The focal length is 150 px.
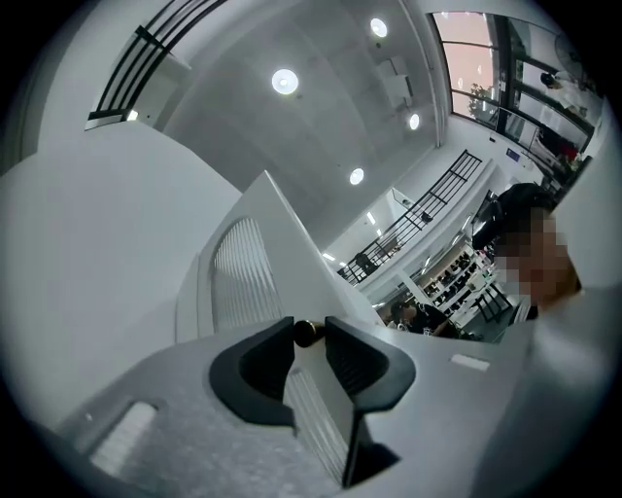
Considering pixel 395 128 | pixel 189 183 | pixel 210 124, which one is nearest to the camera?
pixel 189 183

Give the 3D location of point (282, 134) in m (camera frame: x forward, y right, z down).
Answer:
(3.167, -0.733, -2.846)

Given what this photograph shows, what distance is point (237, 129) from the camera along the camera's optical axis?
8.910 ft

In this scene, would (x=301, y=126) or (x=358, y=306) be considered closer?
(x=358, y=306)

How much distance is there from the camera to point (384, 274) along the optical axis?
4.385m

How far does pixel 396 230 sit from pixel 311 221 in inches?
121.33

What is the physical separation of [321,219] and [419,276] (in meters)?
4.323

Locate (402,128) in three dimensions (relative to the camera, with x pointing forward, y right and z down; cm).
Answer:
(367.4, 308.9, -397.7)

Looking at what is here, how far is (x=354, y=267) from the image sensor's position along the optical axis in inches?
215.34

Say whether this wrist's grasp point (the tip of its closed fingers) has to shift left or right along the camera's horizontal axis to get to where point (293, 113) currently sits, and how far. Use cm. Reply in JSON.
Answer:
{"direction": "left", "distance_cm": 43.5}

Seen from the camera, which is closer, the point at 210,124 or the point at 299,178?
the point at 210,124

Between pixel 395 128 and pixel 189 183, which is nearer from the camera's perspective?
pixel 189 183

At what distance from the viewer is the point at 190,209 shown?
76.5 centimetres

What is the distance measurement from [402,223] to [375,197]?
1491 millimetres

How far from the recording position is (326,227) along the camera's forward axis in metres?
5.811

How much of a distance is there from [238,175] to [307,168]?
6.402ft

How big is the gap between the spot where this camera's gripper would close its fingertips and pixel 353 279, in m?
5.518

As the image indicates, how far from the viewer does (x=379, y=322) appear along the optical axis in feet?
6.885

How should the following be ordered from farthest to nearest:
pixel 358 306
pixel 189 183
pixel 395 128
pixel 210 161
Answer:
pixel 395 128 → pixel 210 161 → pixel 358 306 → pixel 189 183

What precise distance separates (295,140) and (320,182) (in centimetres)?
148.0

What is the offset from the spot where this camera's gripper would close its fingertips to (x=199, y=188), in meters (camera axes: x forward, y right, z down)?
(0.887, -0.929, -0.537)

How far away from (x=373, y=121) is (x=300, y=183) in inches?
117.59

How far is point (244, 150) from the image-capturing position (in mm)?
3097

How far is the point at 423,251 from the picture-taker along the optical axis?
386.5 centimetres

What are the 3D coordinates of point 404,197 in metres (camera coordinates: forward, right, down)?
(4.837, 3.519, -1.834)

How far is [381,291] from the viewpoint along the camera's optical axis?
15.236 ft

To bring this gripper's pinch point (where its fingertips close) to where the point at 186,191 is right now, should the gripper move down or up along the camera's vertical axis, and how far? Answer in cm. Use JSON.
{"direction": "up", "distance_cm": 45.5}
